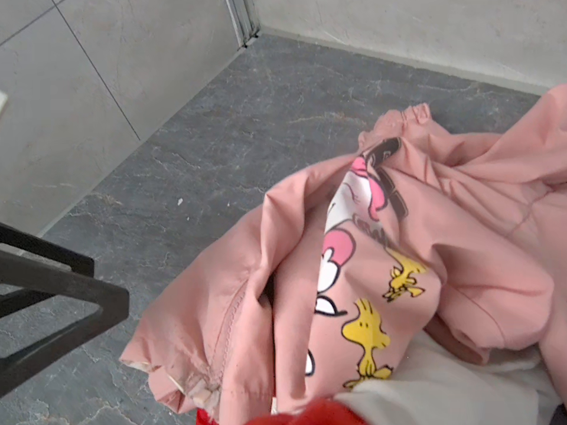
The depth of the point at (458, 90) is 0.500 m.
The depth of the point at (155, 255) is 0.464 m.
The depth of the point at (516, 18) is 0.467 m.
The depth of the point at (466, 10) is 0.496 m.
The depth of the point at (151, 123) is 0.702 m.
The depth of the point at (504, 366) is 0.248 m.
